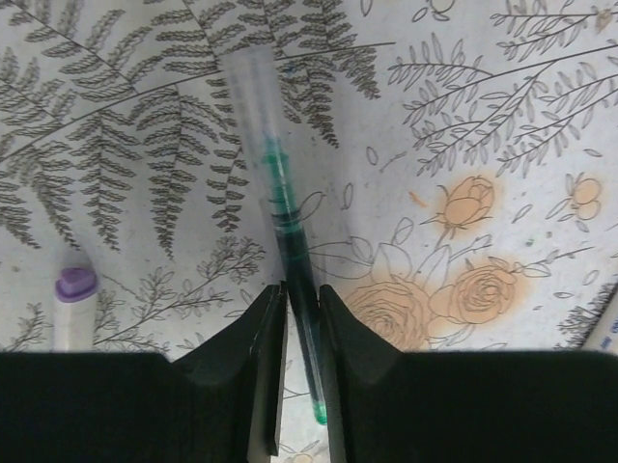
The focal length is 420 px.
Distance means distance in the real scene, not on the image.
Measured point to point, pixel (339, 260) and pixel (490, 290) are 6.2 cm apart.
A string stretched from pixel (552, 21) to pixel (109, 305) would measure 17.2 cm.
The distance from pixel (369, 86) to pixel (280, 73) is 2.7 cm.
The distance between the lens and pixel (280, 73) is 12.4 cm.
Pixel (109, 305) appears at a camera distance of 14.7 cm.
